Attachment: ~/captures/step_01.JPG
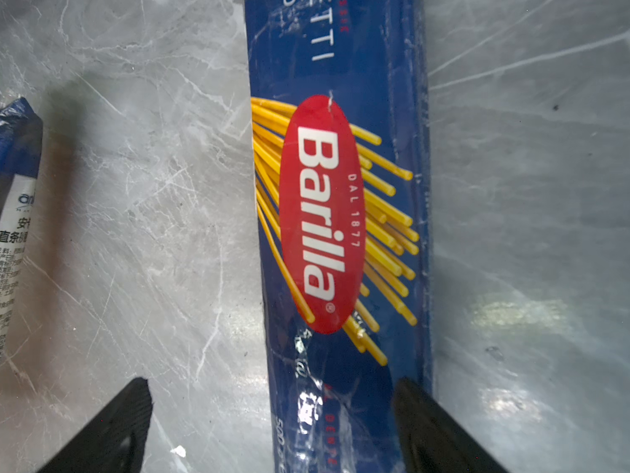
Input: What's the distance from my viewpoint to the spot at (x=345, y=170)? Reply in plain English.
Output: 10.8 cm or so.
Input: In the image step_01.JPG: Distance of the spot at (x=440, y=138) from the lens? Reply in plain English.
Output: Estimated at 13.5 cm.
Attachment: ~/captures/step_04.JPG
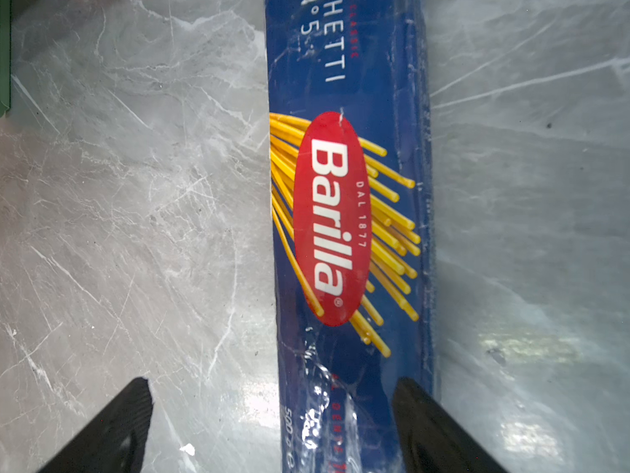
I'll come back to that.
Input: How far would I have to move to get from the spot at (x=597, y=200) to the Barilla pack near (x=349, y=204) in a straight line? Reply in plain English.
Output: I'd say 9.9 cm.
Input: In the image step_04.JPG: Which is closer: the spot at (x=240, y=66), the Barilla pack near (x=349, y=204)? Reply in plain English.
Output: The Barilla pack near (x=349, y=204) is nearer.
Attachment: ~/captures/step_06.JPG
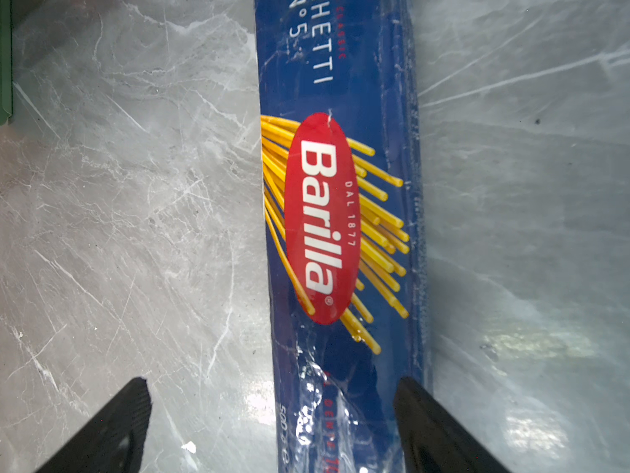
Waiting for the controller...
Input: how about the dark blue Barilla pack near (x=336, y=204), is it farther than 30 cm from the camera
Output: No
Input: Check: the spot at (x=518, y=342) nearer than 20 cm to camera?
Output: Yes
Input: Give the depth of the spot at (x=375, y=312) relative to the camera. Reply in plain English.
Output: 11.8 cm.
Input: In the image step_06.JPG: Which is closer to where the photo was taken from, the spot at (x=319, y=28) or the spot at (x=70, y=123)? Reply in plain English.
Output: The nearer one is the spot at (x=319, y=28).
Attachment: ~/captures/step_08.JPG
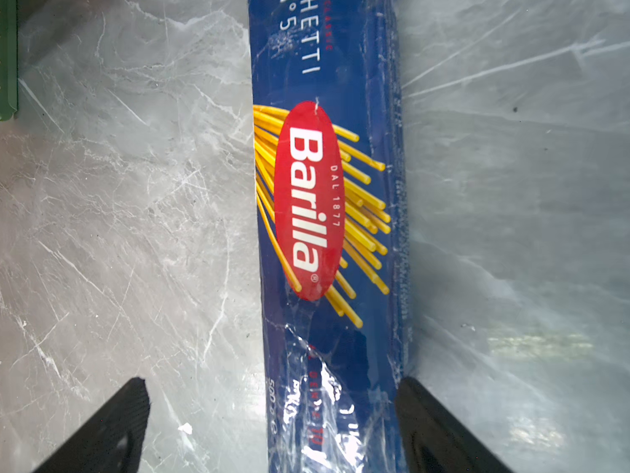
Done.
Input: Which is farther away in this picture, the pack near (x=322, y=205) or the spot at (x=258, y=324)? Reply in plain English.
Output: I think the spot at (x=258, y=324).
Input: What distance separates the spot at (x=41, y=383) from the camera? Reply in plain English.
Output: That's 26.7 cm.
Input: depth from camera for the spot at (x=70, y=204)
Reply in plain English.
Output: About 25.3 cm.
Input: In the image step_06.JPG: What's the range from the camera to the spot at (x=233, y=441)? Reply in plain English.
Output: 18.3 cm, roughly.
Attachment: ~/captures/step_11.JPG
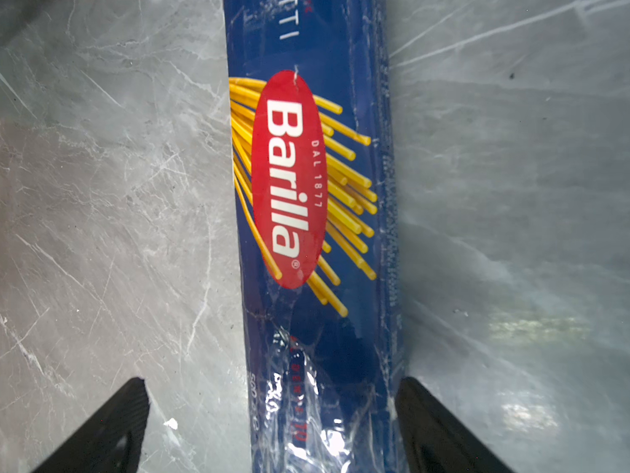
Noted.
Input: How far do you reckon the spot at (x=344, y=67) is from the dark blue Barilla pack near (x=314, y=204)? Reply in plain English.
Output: roughly 5.3 cm
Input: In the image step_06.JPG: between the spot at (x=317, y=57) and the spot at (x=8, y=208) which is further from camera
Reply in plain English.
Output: I think the spot at (x=8, y=208).
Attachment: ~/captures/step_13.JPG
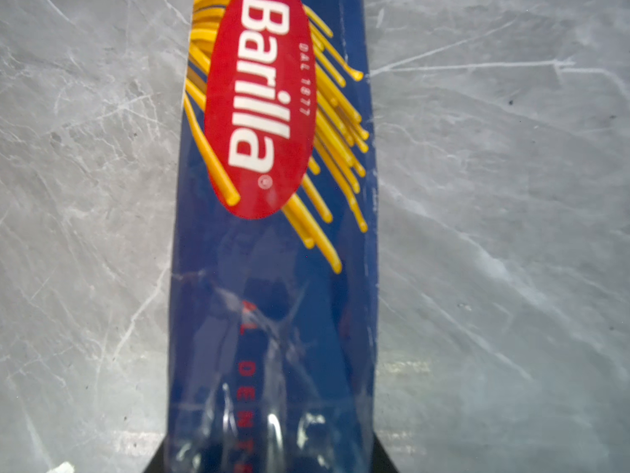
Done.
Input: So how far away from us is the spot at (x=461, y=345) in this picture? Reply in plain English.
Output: Around 13.6 cm.
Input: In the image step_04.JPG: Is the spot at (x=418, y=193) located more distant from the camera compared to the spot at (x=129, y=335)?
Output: No
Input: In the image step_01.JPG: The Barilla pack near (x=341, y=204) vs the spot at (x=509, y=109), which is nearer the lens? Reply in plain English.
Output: The Barilla pack near (x=341, y=204) is nearer the lens.
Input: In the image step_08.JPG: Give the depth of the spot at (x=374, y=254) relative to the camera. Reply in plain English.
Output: 12.5 cm from the camera.
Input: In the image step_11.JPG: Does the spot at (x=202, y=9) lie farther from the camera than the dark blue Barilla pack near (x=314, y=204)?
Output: Yes
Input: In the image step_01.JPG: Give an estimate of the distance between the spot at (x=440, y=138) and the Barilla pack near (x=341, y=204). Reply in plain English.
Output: ~6.1 cm
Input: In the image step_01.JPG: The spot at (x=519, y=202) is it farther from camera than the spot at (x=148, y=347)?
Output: No
